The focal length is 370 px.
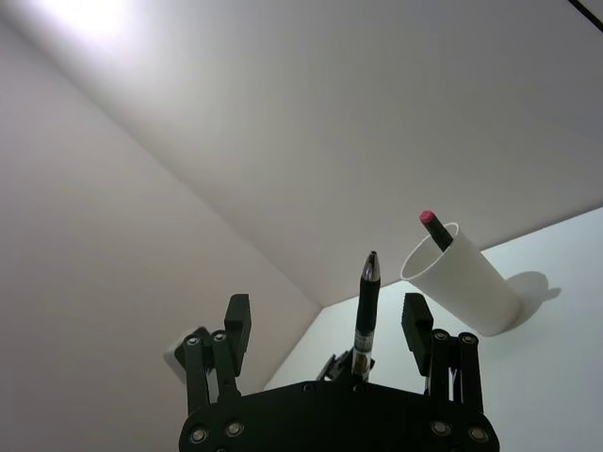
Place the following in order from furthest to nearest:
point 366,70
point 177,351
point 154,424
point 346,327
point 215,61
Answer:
point 154,424 → point 346,327 → point 215,61 → point 366,70 → point 177,351

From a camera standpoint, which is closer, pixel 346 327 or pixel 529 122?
pixel 529 122

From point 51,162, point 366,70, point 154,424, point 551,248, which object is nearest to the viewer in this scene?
point 551,248

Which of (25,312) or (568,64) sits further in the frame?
(25,312)

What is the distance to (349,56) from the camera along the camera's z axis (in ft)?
1.594

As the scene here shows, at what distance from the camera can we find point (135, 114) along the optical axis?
40.28 inches

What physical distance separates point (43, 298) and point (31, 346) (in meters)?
0.112

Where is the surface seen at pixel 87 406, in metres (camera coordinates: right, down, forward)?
(-0.517, 0.432, 0.876)

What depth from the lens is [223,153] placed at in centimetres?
87.3

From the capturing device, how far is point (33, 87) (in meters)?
1.062

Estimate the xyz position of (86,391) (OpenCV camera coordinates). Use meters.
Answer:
(-0.525, 0.400, 0.886)

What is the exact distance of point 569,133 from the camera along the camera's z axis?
0.390 meters

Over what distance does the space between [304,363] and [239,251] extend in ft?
1.328

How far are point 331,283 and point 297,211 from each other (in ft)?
0.880

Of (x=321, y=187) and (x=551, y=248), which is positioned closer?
(x=551, y=248)

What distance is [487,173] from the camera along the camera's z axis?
1.586 feet

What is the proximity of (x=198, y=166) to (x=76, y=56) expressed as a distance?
0.440 metres

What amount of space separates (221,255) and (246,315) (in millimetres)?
996

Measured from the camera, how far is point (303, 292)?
1.193m

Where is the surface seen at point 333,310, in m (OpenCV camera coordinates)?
(0.084, 0.239, 1.048)

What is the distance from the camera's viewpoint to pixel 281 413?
0.365 ft

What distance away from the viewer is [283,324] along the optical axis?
1.137m

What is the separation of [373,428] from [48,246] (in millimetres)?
1089
